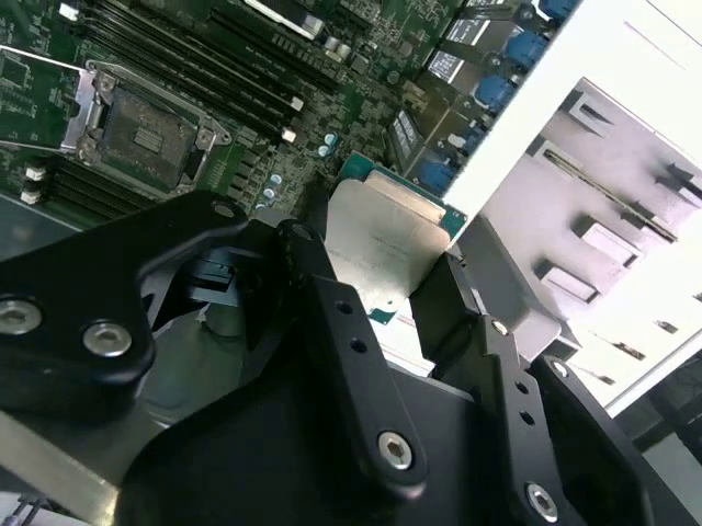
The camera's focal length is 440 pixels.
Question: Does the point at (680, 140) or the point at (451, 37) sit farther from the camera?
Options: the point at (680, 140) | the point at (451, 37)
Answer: the point at (680, 140)

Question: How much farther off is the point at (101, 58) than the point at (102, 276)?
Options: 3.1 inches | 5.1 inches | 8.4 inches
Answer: 8.4 inches

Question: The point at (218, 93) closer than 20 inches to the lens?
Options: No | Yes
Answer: Yes

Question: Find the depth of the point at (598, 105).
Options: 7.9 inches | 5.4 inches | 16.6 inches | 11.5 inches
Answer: 11.5 inches

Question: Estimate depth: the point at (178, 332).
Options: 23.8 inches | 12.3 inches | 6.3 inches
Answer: 12.3 inches

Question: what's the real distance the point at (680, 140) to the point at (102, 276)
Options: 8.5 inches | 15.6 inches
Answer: 15.6 inches

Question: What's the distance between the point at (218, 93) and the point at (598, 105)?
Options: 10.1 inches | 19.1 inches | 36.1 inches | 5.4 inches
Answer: 10.1 inches

